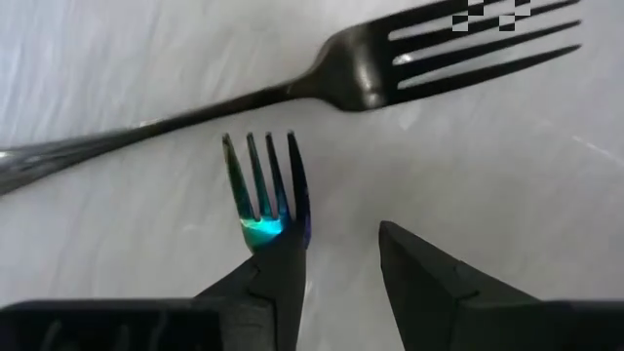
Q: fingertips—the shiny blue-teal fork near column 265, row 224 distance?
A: 2.7 centimetres
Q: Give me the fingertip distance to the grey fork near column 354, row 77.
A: 5.2 centimetres
